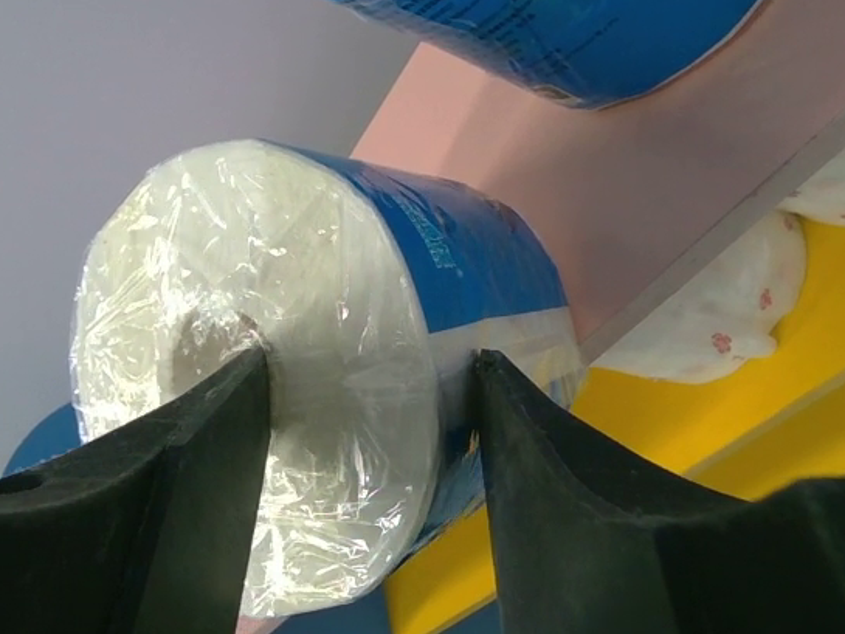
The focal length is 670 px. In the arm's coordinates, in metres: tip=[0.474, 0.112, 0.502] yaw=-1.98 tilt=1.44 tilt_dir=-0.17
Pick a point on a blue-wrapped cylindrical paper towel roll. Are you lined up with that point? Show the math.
Blue-wrapped cylindrical paper towel roll: at (348, 264)
Where the gripper would land if lowered vertically: (373, 361)
Error right in the picture ≈ 0.020 m (measured parallel to the ground, though from here the point appears left of the landing spot)
Error up in the picture ≈ 0.011 m
Picture right, in the arm's axes = (cos(yaw), sin(yaw)) = (cos(-1.98), sin(-1.98)) = (-0.398, -0.917)
Picture up, in the arm's axes = (-sin(yaw), cos(yaw)) = (0.917, -0.398)
Move = error right * picture right + error up * picture up = 0.020 * (-0.398, -0.917) + 0.011 * (0.917, -0.398) = (0.002, -0.023) m
Target = tip + move = (0.474, 0.112) + (0.002, -0.023) = (0.476, 0.089) m
Length of the move = sqrt(0.002^2 + (-0.023)^2) = 0.023 m
Lined up (within 0.02 m)? 0.023 >= 0.02, so no
